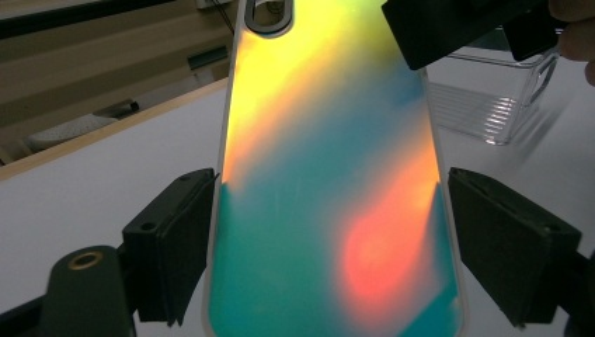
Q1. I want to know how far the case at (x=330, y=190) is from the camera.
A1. The z-distance from the camera to the case at (x=330, y=190) is 8.8 cm.

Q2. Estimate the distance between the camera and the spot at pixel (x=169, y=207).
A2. The range from the camera to the spot at pixel (x=169, y=207) is 7.2 cm.

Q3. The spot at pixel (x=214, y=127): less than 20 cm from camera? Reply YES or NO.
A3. NO

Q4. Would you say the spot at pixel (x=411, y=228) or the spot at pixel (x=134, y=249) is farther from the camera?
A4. Of the pair the spot at pixel (x=411, y=228) and the spot at pixel (x=134, y=249), the one farther out is the spot at pixel (x=411, y=228).

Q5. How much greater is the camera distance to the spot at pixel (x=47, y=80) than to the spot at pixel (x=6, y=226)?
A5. Along the viewing axis, the spot at pixel (x=47, y=80) lies beyond the spot at pixel (x=6, y=226) by 82.8 cm.

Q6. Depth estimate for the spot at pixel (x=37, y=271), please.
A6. The picture puts the spot at pixel (x=37, y=271) at a depth of 22.0 cm.

